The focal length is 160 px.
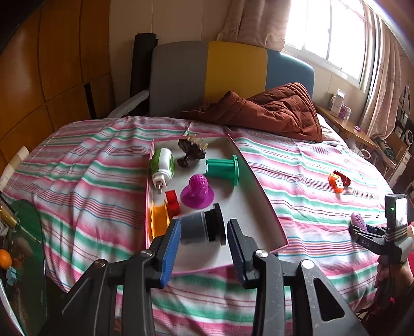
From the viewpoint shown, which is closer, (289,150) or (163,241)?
(163,241)

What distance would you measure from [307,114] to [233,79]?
1.766ft

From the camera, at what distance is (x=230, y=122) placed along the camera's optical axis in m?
0.47

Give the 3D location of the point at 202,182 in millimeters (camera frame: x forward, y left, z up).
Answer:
(247, 2, -3)

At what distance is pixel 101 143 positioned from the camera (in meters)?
0.41

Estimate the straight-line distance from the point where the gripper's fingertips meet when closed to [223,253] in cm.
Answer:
10.7

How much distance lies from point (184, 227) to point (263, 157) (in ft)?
0.92

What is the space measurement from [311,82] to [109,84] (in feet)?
5.32

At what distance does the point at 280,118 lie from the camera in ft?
1.47

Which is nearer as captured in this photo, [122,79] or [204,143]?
[204,143]

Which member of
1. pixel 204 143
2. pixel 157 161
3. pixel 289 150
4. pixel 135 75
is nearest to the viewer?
pixel 157 161

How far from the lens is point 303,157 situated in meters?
0.41

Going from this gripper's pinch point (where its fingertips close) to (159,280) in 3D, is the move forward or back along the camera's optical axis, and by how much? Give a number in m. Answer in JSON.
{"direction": "back", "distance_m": 0.068}

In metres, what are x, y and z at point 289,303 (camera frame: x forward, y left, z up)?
(0.145, -0.117, -0.167)

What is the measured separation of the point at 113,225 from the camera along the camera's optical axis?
225 millimetres

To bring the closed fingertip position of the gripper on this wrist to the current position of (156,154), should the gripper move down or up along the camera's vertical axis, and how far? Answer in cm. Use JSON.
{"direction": "up", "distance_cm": 8.2}

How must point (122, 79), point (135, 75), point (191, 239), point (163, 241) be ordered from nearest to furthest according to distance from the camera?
point (163, 241)
point (191, 239)
point (135, 75)
point (122, 79)

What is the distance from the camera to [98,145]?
400 mm

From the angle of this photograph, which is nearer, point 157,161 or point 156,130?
point 157,161

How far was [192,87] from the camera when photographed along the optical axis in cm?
88.5

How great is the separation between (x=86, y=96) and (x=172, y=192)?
3.912ft

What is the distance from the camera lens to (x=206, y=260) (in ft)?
0.65

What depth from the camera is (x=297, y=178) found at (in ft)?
1.10

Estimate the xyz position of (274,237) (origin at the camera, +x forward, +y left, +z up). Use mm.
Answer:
(216, -108, -87)

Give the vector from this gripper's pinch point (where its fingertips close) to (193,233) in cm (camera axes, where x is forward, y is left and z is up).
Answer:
(5.8, 1.2, -3.1)

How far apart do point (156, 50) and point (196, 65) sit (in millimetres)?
313

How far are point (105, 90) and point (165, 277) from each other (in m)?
1.50
